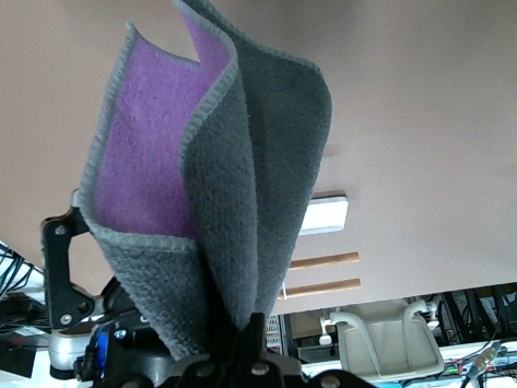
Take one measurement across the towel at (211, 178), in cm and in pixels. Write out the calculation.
True size ≈ 8.9 cm
Edges: (93, 141), (305, 208)
Size in pixels = sqrt((305 - 93)^2 + (208 - 141)^2) = 222 px
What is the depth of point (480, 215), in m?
0.808
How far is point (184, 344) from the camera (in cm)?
13.8
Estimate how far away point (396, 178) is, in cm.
66.2
